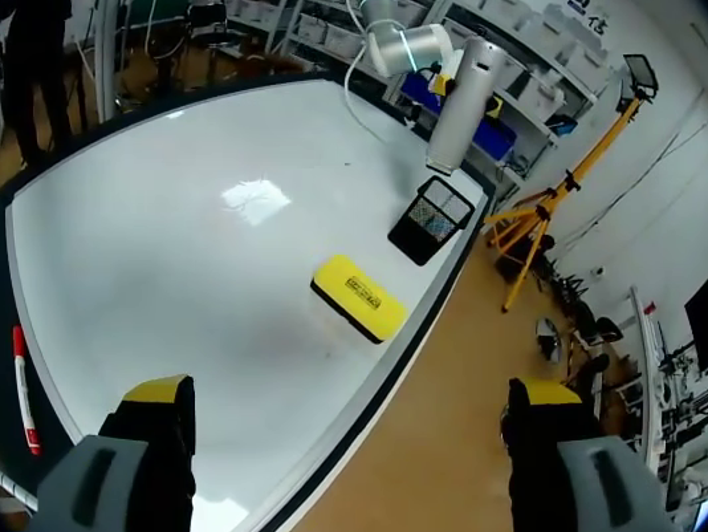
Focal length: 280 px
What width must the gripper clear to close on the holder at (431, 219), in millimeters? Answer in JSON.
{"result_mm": 71}
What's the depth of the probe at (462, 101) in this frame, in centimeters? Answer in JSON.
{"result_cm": 26.9}
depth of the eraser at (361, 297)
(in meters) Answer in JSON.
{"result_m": 0.307}
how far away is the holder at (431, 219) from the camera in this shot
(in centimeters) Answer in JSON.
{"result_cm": 36.4}
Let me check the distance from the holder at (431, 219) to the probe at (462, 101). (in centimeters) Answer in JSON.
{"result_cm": 16.2}
